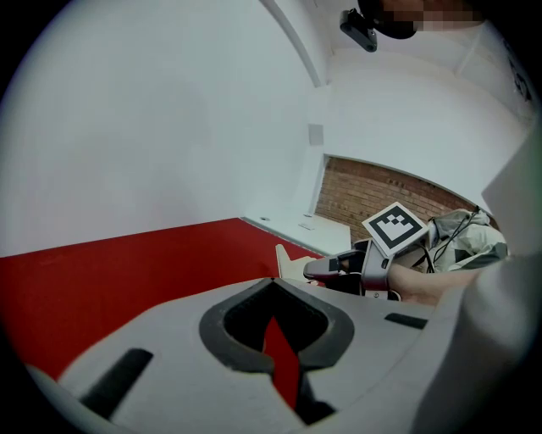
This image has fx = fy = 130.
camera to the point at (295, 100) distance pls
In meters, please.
Roughly 0.795 m from the viewpoint.

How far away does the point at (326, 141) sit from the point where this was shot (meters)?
Somewhere near 1.196 m.

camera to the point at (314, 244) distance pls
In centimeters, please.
Close to 59.0 cm.

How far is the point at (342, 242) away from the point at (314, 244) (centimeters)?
22.9 cm

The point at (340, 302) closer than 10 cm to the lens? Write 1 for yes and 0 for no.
1

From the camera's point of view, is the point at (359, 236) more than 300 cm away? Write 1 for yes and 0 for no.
0

